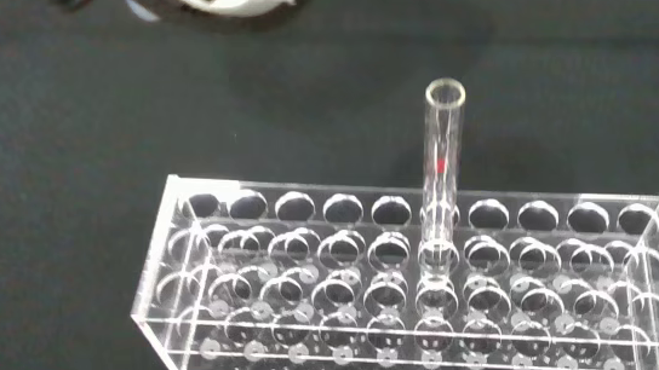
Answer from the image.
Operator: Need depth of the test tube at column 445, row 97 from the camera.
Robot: 30.7 cm
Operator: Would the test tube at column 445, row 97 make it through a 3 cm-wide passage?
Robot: yes
